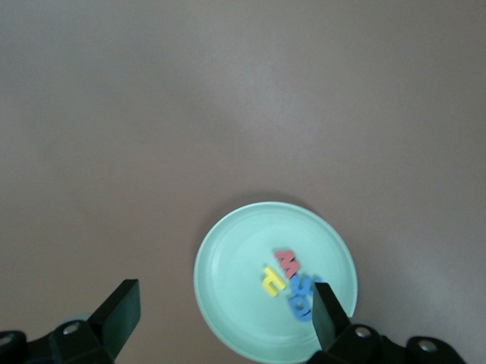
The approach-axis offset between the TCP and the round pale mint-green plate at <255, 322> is 20.6 centimeters.
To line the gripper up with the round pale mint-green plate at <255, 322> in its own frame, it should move 2.3 centimeters to the right and 13.5 centimeters down.
